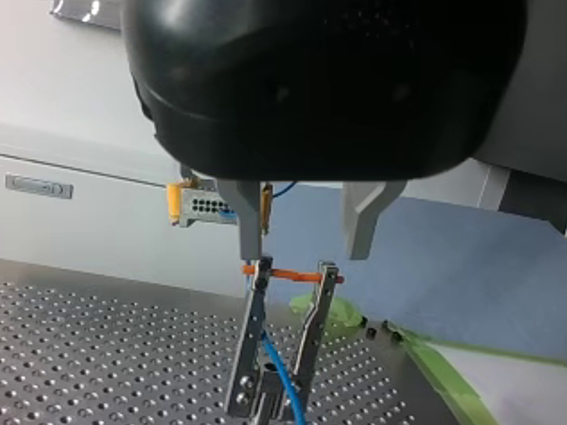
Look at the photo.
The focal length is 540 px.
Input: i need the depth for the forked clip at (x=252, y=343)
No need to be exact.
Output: Looks like 20 cm.
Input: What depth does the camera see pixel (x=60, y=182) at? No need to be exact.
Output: Around 99 cm.
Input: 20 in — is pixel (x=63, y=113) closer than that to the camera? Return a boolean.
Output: False
